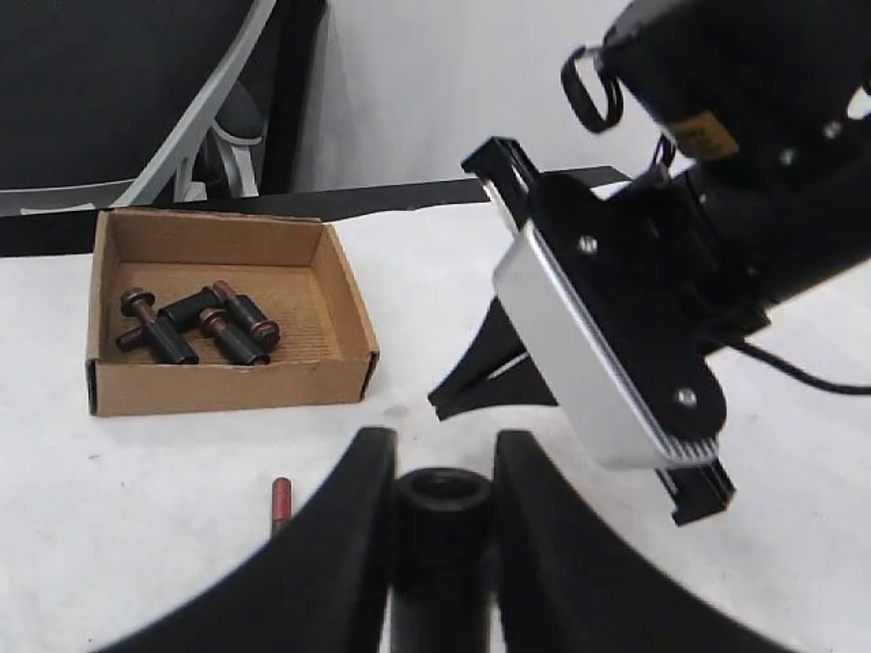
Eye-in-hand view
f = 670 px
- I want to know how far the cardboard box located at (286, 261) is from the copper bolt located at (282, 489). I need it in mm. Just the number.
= 225
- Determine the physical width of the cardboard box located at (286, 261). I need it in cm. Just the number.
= 15.9
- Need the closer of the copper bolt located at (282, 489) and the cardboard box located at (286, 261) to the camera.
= copper bolt
